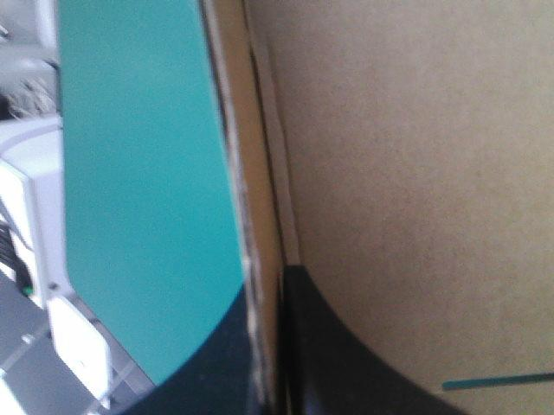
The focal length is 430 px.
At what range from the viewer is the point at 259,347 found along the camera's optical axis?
0.08 m

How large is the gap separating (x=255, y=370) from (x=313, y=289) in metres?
0.03

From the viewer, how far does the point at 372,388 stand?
63mm

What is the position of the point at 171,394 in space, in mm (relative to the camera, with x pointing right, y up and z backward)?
(-15, -31, -64)

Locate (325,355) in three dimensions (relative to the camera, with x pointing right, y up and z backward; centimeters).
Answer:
(0.9, -2.9, -7.4)

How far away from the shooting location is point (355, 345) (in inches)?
3.08

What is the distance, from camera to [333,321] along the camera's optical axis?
0.09 m

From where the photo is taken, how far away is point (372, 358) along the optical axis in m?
0.07

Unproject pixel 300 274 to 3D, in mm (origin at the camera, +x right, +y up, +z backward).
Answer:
(7, -23, -109)

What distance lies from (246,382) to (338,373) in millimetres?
15

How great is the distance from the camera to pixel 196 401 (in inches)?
2.41

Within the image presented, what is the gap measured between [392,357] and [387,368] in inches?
4.57

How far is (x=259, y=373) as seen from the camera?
7.0cm

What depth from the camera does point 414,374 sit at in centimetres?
17.6

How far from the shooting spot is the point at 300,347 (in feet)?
0.26
